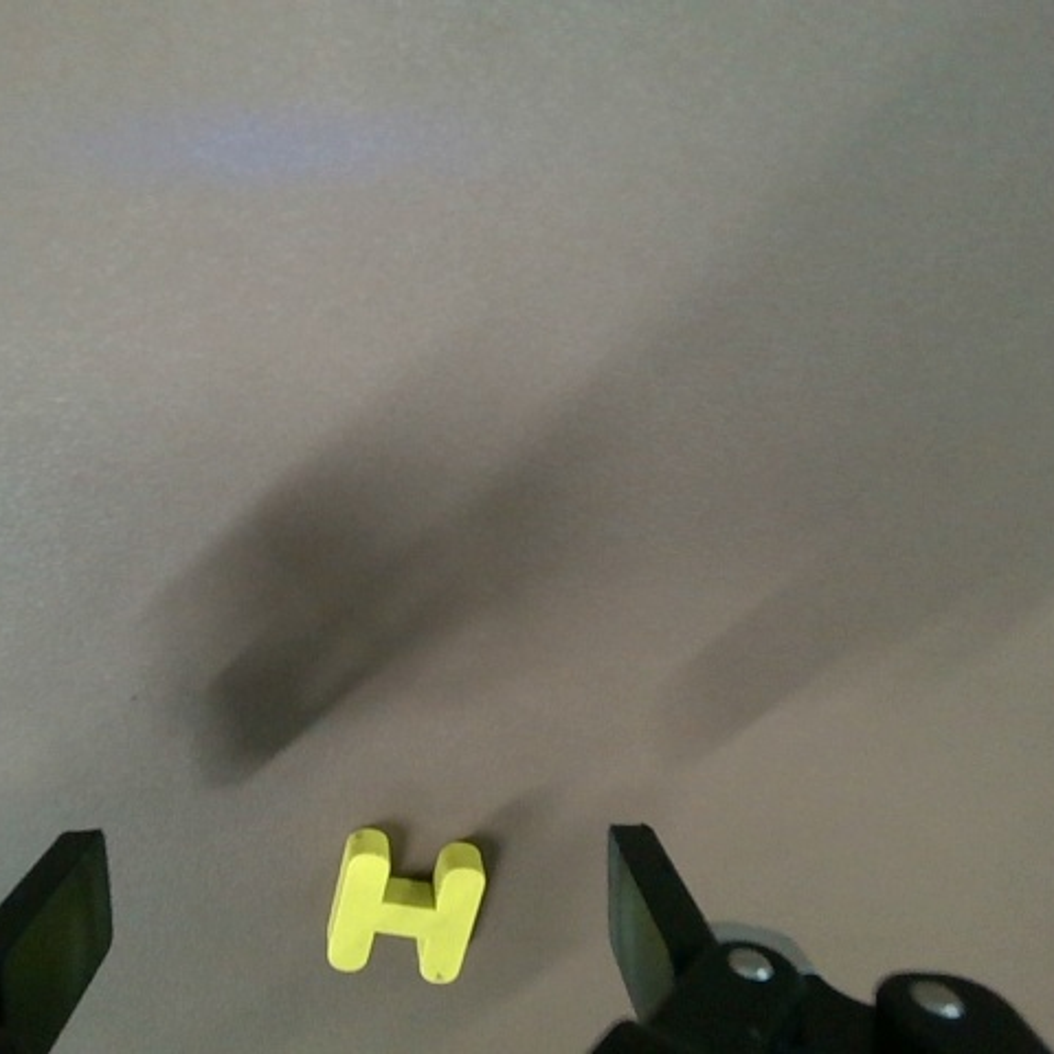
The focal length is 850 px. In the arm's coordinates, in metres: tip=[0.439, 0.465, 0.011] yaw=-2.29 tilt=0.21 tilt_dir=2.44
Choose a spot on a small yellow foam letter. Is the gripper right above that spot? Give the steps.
Small yellow foam letter: pixel (374, 901)
Going straight down, the gripper lands at: (363, 794)
Offset right in the image ≈ 0.002 m
Offset up in the image ≈ -0.021 m
Image right, in the arm's axes = (cos(yaw), sin(yaw)) = (cos(-2.29), sin(-2.29)) = (-0.659, -0.752)
Image up, in the arm's axes = (-sin(yaw), cos(yaw)) = (0.752, -0.659)
Move = offset right · image right + offset up · image up = 0.002 · (-0.659, -0.752) + (-0.021) · (0.752, -0.659) = (-0.017, 0.012) m
Target = tip + move = (0.439, 0.465) + (-0.017, 0.012) = (0.422, 0.477) m
Distance to move = √((-0.017)² + 0.012²) = 0.021 m
Lined up (within 0.02 m)? 0.021 ≥ 0.02, so no
